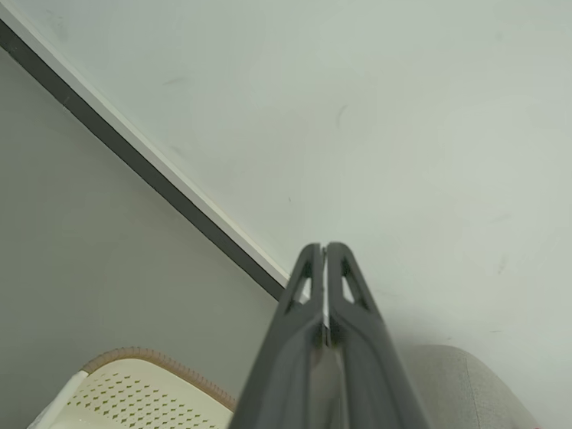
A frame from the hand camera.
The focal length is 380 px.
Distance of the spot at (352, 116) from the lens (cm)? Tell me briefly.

Somewhere near 59 centimeters.

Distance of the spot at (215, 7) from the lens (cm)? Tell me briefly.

Somewhere near 55 centimeters.

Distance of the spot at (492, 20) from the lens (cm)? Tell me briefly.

Somewhere near 48 centimeters.

